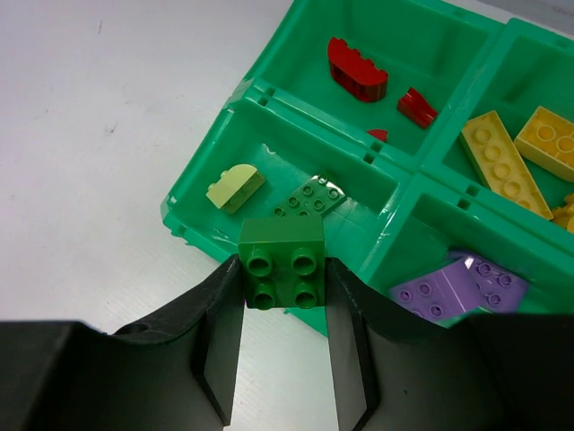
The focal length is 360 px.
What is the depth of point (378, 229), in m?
0.226
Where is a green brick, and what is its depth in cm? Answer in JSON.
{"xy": [282, 249], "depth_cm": 13.6}
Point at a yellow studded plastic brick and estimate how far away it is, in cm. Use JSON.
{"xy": [544, 141], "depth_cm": 26.5}
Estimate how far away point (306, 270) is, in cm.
13.6
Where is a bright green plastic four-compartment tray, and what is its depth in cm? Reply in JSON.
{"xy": [439, 54], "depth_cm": 28.0}
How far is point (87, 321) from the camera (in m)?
0.352
